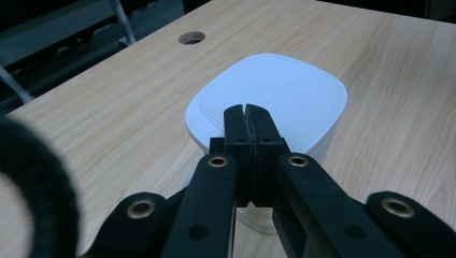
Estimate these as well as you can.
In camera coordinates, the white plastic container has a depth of 5.2 inches.
